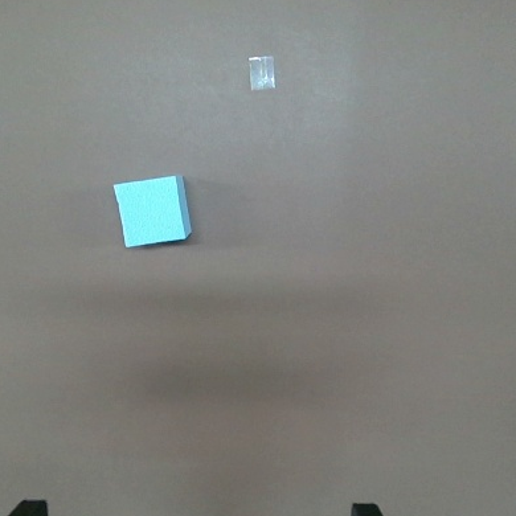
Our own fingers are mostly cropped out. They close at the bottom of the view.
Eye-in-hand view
the small light sky-blue foam cube seen at column 152, row 204 camera range	49.4 cm
sideways and up-down end effector shift to the small light sky-blue foam cube seen at column 152, row 204	6.9 cm left, then 14.3 cm up
